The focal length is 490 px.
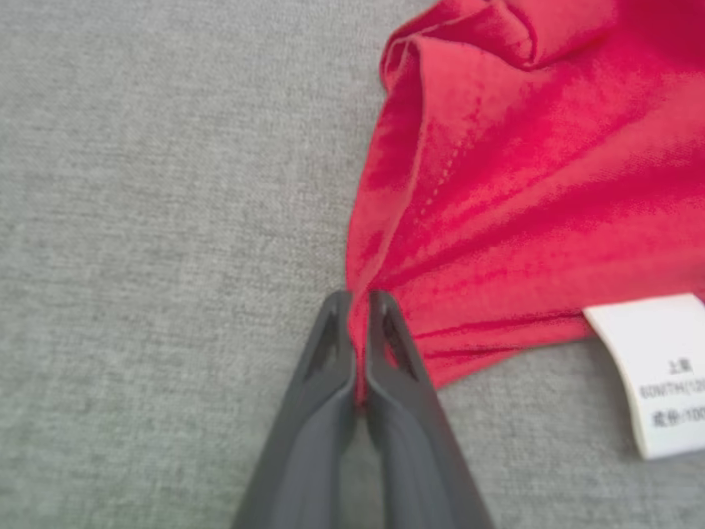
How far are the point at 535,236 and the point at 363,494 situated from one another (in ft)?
0.235

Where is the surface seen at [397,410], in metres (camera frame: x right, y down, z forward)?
(0.007, 0.021, 0.071)

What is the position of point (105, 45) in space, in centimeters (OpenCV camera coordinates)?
(-7.5, -6.6, 15.0)

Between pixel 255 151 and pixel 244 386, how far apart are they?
0.207 ft

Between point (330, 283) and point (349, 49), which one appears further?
point (349, 49)

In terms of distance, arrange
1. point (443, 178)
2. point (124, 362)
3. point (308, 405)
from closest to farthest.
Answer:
point (308, 405) → point (124, 362) → point (443, 178)

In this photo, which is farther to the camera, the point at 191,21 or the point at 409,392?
the point at 191,21

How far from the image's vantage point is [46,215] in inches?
4.35

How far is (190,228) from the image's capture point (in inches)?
4.41

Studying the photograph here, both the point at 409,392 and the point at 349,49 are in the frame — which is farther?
the point at 349,49

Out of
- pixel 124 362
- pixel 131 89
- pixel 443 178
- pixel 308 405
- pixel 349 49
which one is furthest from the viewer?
pixel 349 49

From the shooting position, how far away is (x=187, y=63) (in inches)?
5.83

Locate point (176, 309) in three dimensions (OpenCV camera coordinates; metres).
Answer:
(-0.036, 0.009, 0.101)

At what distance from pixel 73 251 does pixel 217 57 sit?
0.256 ft

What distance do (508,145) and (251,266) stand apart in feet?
0.244

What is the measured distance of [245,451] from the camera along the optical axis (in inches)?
3.41

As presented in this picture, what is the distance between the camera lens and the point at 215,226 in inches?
4.45

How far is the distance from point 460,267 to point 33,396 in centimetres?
8.8

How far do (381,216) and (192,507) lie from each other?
0.071m

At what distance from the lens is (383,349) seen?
85 millimetres

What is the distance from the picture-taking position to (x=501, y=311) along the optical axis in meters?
0.105

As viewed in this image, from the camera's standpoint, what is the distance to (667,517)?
0.285ft

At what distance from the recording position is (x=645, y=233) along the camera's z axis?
12.0cm
